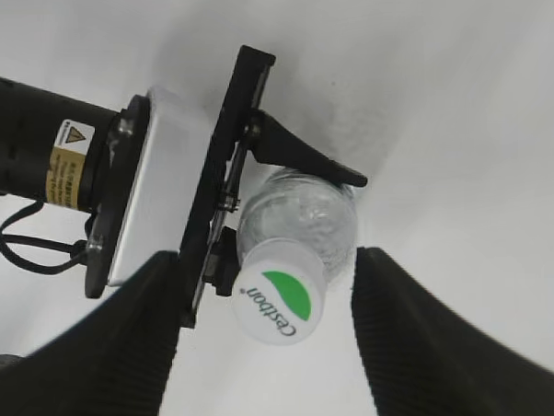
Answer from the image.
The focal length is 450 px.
depth of the cap @ (281, 304) (cm) = 15.9
sensor-to-surface at (169, 79) distance (cm) = 34.0
nearest pick (the surface at (352, 135), the surface at (412, 331)) = surface at (412, 331)
the surface at (285, 286) or the surface at (354, 150) farther away = surface at (354, 150)
the surface at (271, 101) camera range (cm) = 34.0
